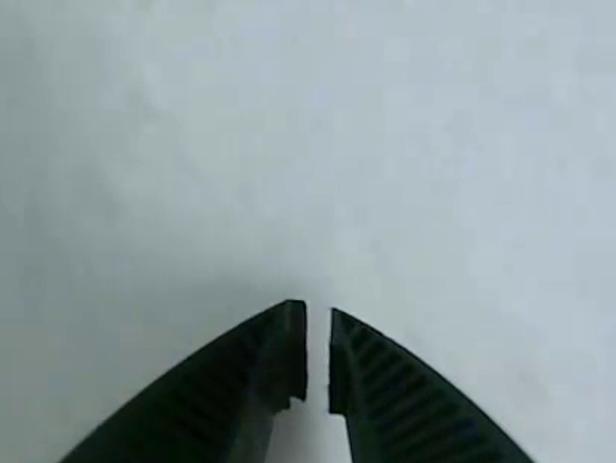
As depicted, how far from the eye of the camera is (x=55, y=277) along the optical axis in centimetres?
14.4

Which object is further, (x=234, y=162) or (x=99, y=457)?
(x=234, y=162)

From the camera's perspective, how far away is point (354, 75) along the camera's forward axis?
0.474 feet

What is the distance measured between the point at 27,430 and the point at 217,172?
0.07m

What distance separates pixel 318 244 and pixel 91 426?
0.06m

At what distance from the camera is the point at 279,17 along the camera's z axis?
0.482 ft

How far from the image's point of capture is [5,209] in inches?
5.78

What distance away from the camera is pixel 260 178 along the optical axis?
0.14 meters

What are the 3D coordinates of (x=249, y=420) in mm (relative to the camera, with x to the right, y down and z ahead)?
(-9, 28, 101)

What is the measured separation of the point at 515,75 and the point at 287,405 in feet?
0.27

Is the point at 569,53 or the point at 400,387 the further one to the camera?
the point at 569,53

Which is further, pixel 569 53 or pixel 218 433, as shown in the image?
pixel 569 53

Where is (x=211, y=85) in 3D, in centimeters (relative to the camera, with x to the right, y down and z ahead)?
(-2.1, -3.1, 14.6)

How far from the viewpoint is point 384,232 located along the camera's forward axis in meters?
0.14

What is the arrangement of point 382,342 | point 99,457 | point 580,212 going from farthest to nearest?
1. point 580,212
2. point 382,342
3. point 99,457

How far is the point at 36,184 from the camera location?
14.7 centimetres

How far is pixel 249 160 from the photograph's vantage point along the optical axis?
5.67 inches

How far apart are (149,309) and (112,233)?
18 millimetres

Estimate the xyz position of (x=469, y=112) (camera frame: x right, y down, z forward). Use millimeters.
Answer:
(34, -25, 142)

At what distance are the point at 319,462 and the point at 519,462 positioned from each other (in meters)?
0.06

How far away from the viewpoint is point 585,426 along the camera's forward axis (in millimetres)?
134

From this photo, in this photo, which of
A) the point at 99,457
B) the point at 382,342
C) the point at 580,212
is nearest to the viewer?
the point at 99,457

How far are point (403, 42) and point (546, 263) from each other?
2.21 inches
